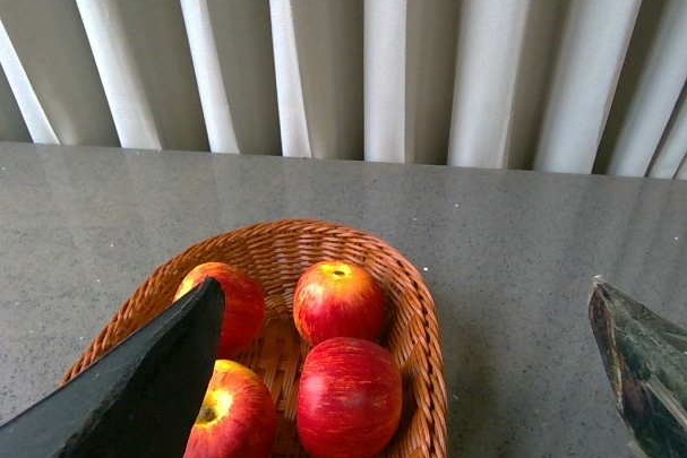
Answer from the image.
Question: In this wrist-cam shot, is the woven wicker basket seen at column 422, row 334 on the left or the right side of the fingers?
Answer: right

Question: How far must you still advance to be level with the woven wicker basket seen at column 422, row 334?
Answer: 15.0cm

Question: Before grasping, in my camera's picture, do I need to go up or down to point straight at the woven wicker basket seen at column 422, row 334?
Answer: down

